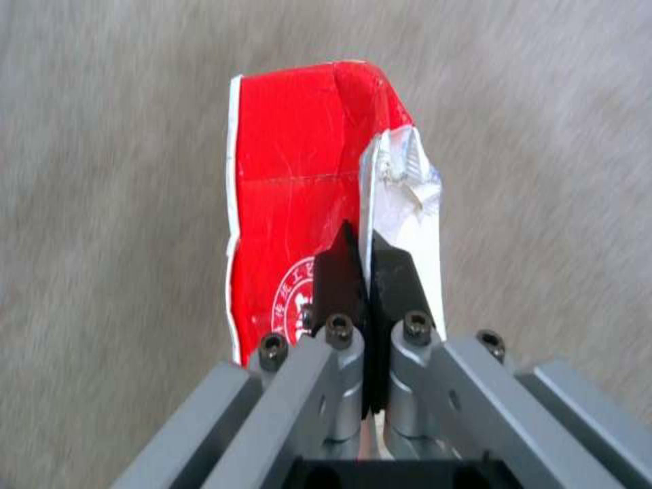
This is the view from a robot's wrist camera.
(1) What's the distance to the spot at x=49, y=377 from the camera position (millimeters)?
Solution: 290 millimeters.
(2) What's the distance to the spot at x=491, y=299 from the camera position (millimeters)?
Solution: 279 millimeters.
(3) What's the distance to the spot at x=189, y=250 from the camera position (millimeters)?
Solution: 311 millimeters.
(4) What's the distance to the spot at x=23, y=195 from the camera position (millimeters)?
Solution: 347 millimeters.
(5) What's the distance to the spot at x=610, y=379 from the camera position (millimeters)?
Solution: 256 millimeters.
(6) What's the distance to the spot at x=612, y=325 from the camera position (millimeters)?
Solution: 266 millimeters.
